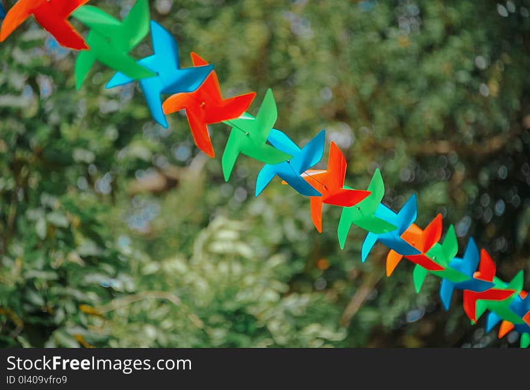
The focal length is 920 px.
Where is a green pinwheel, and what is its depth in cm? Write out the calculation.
Location: (253, 138)
Edges: (226, 180), (275, 102)
Apparent size = √((275 − 226)² + (180 − 102)²) = 92 px
Real size ≈ 21.4 cm
Depth = focal length × real size / apparent size = 920 × 21.4 / 92 = 214.0 cm
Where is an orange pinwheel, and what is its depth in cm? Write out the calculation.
Location: (206, 106)
Edges: (165, 114), (255, 92)
Apparent size = √((255 − 165)² + (114 − 92)²) = 93 px
Real size ≈ 20.5 cm
Depth = focal length × real size / apparent size = 920 × 20.5 / 93 = 202.8 cm
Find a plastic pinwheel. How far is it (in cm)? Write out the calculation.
Location: (164, 73)
Edges: (151, 115), (174, 38)
Apparent size = √((174 − 151)² + (115 − 38)²) = 80 px
Real size ≈ 17.1 cm
Depth = focal length × real size / apparent size = 920 × 17.1 / 80 = 196.7 cm
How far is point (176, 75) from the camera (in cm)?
196.6
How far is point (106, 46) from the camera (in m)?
1.917
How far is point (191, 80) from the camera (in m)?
1.978
